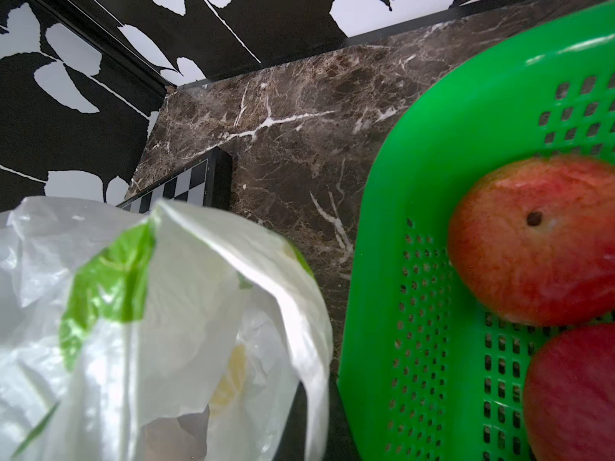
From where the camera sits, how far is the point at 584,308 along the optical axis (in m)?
0.10

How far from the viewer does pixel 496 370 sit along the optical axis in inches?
5.69

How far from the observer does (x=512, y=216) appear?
0.11 metres

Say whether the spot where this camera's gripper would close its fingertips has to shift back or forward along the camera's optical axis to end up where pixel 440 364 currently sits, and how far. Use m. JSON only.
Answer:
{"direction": "forward", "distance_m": 0.048}

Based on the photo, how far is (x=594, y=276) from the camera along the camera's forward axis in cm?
9.1

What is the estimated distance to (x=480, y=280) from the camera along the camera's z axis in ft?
0.37

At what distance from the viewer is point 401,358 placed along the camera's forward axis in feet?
0.36

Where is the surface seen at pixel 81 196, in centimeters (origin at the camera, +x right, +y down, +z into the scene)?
(-45.2, -6.3, 52.8)

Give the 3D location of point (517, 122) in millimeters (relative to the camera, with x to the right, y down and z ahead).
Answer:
(94, -45, 114)

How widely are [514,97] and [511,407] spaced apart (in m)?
0.15

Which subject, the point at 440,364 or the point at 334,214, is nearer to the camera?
the point at 440,364

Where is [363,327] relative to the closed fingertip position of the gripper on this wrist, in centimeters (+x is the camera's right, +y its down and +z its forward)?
(1.5, -1.7, 0.9)

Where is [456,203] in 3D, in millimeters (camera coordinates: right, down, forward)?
(82, -14, 140)

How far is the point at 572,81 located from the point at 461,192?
0.06 metres

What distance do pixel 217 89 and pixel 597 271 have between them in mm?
494

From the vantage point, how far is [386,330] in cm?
10.3

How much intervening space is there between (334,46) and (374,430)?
371mm

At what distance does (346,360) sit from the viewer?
0.330 feet

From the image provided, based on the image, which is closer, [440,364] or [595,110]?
[595,110]

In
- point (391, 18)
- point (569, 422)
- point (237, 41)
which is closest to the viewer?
point (569, 422)

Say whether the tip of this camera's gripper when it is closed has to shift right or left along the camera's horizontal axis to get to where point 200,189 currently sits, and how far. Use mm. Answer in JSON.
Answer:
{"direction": "left", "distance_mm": 141}

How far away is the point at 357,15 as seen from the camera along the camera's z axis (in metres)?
0.31

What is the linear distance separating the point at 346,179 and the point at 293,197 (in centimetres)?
6.2

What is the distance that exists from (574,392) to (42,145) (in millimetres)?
716

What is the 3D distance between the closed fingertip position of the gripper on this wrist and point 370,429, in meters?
0.02

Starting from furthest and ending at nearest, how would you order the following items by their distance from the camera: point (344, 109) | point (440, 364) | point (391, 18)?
point (391, 18) > point (344, 109) > point (440, 364)

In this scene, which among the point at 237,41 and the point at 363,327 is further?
the point at 237,41
